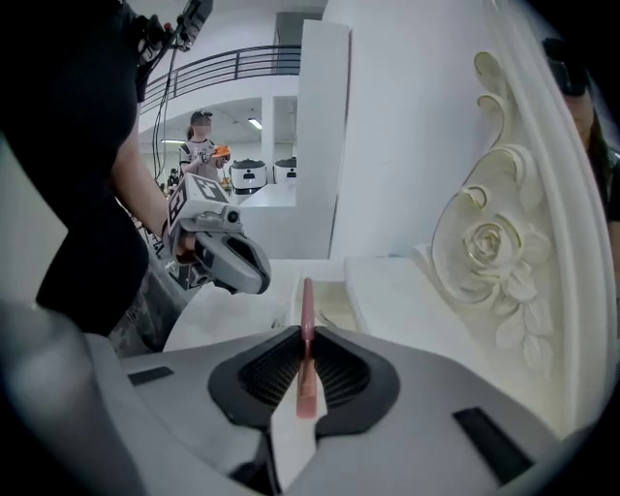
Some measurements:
What depth would a depth sensor at the camera report for the surface at 405,177? Reply in plain English.
Answer: The depth of the surface at 405,177 is 11.1 inches.
Please tell me the depth of the surface at 244,125 as seen from the camera. Reply in plain English.
Answer: Along the camera's viewing axis, the surface at 244,125 is 117.8 inches out.
I need to know which is nearer the camera, the surface at 271,160 or the surface at 286,270. Reply in plain English.
Answer: Of the surface at 271,160 and the surface at 286,270, the one in front from the camera's view is the surface at 286,270.
